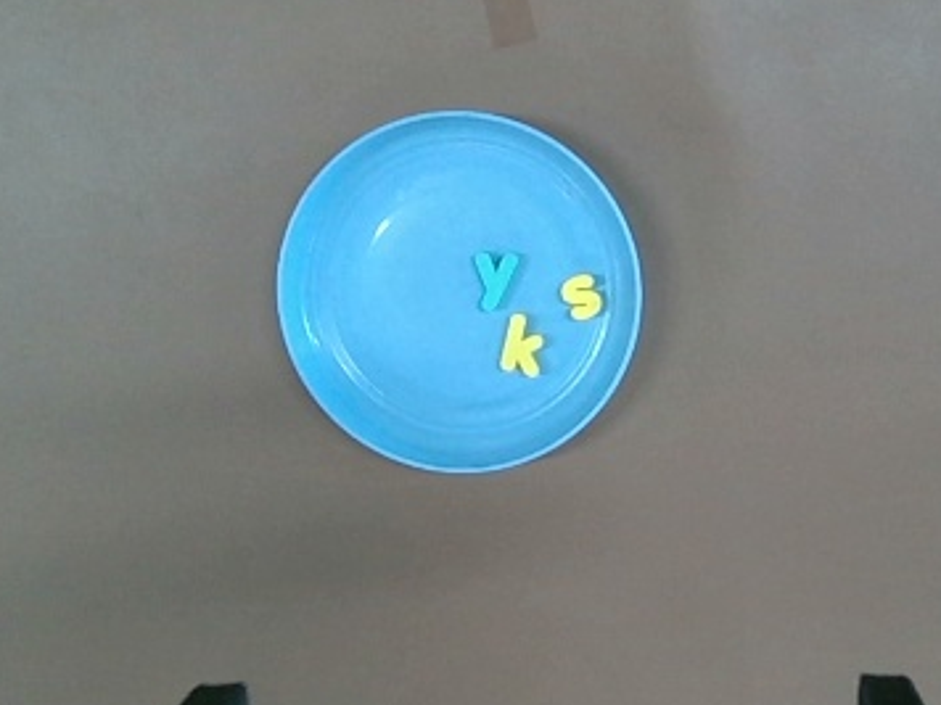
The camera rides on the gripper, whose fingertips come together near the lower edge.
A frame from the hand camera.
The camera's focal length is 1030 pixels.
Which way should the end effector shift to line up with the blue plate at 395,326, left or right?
left
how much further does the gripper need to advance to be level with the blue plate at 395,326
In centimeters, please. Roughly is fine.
approximately 41 cm
